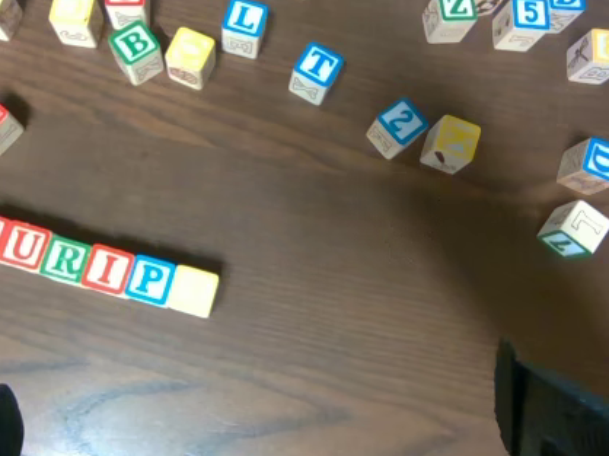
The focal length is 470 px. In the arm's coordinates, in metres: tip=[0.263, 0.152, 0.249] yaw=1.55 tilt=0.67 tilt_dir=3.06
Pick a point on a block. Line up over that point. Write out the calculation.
Block: pixel (576, 229)
Where the gripper would land: (233, 375)
Offset right in the picture ≈ 0.251 m
Offset up in the picture ≈ 0.106 m
Picture right, in the arm's axes = (cos(yaw), sin(yaw)) = (cos(1.55), sin(1.55)) = (0.021, 1.000)
Picture up, in the arm's axes = (-sin(yaw), cos(yaw)) = (-1.000, 0.021)
Move = offset right · picture right + offset up · picture up = 0.251 · (0.021, 1.000) + 0.106 · (-1.000, 0.021) = (-0.101, 0.253) m
Target = tip + move = (0.263, 0.152) + (-0.101, 0.253) = (0.162, 0.405) m
Distance to move = √((-0.101)² + 0.253²) = 0.272 m
Lined up before the move (within 0.02 m)? 0.272 ≥ 0.02, so no
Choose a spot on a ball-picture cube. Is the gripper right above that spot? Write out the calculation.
Ball-picture cube: pixel (397, 127)
Where the gripper would land: (233, 375)
Offset right in the picture ≈ 0.119 m
Offset up in the picture ≈ 0.182 m
Picture right, in the arm's axes = (cos(yaw), sin(yaw)) = (cos(1.55), sin(1.55)) = (0.021, 1.000)
Picture up, in the arm's axes = (-sin(yaw), cos(yaw)) = (-1.000, 0.021)
Move = offset right · picture right + offset up · picture up = 0.119 · (0.021, 1.000) + 0.182 · (-1.000, 0.021) = (-0.180, 0.123) m
Target = tip + move = (0.263, 0.152) + (-0.180, 0.123) = (0.083, 0.275) m
Distance to move = √((-0.180)² + 0.123²) = 0.218 m
Lined up (within 0.02 m)? 0.218 ≥ 0.02, so no
